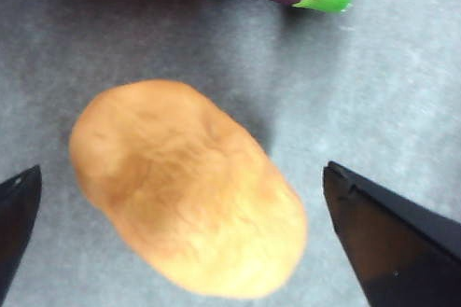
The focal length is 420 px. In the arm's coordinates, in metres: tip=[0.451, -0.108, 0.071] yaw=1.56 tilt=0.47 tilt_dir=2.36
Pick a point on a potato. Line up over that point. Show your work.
Potato: at (190, 190)
Where the gripper would land: (183, 178)
Gap right in the image ≈ 0.001 m
Gap up in the image ≈ -0.003 m
Image right, in the arm's axes = (cos(yaw), sin(yaw)) = (cos(1.56), sin(1.56)) = (0.011, 1.000)
Image up, in the arm's axes = (-sin(yaw), cos(yaw)) = (-1.000, 0.011)
Move = gap right × image right + gap up × image up = 0.001 × (0.011, 1.000) + (-0.003) × (-1.000, 0.011) = (0.003, 0.001) m
Target = tip + move = (0.451, -0.108) + (0.003, 0.001) = (0.454, -0.107) m
Distance to move = √(0.003² + 0.001²) = 0.003 m
Already lined up (within 0.02 m)? 0.003 < 0.02, so yes
